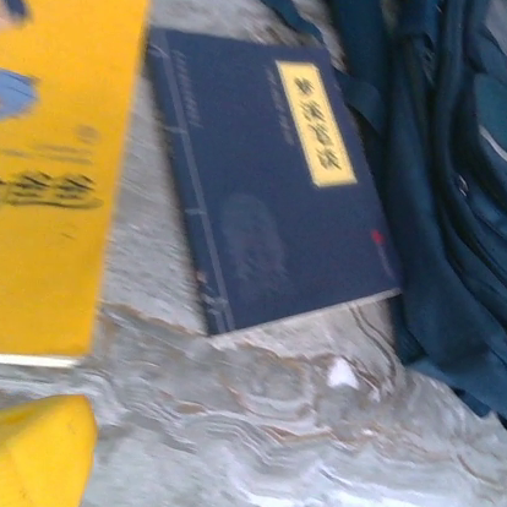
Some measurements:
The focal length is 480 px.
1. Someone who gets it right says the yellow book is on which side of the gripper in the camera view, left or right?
left
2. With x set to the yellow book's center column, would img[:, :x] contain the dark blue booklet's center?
no
